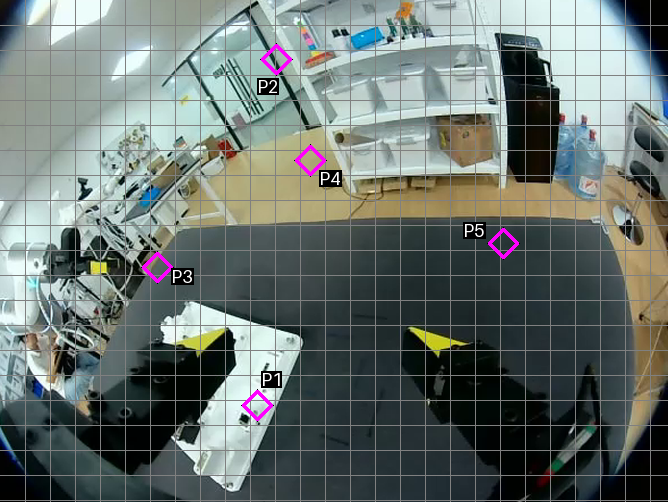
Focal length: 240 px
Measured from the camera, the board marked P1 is 0.8 ft away.
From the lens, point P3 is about 2.1 ft away.
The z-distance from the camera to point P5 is 0.9 ft.
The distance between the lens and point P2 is 7.5 ft.
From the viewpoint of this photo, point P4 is 7.8 ft away.
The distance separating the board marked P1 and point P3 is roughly 2.1 ft.
